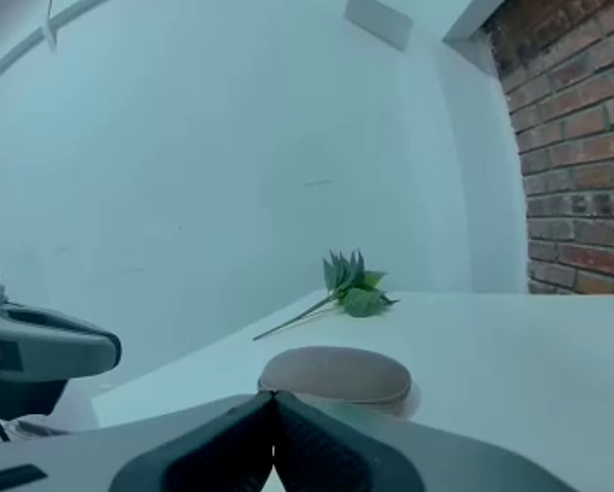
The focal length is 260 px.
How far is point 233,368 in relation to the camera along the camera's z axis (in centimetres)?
36.9

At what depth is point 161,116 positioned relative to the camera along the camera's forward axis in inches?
29.95

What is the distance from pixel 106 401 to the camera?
0.928 feet

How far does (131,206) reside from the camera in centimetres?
78.2

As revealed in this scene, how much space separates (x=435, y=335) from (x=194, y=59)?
1043mm

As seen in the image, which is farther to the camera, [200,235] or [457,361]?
[200,235]

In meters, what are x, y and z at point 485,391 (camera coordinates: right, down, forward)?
(0.196, 0.151, 0.233)

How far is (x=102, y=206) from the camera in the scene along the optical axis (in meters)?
0.778

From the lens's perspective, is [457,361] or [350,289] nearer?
[457,361]

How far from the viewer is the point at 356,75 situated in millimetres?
768

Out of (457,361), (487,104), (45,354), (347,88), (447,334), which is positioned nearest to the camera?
(45,354)

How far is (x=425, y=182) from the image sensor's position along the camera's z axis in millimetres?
799

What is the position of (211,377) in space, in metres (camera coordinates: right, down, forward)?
(-0.141, 0.199, 0.348)

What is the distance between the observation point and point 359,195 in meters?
0.800

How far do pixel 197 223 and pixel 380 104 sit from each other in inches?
27.54

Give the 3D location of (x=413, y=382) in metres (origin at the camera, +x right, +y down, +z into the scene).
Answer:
(0.128, 0.158, 0.278)

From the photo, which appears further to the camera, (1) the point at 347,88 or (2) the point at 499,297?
(1) the point at 347,88

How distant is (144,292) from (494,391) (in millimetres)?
972

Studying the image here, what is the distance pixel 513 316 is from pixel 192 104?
1.004 metres

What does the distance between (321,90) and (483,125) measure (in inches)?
19.28

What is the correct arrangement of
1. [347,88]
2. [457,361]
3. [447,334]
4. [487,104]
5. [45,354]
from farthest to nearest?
[347,88], [487,104], [447,334], [457,361], [45,354]

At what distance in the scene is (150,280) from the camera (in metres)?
0.804

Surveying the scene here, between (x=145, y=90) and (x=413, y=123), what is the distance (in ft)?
3.007
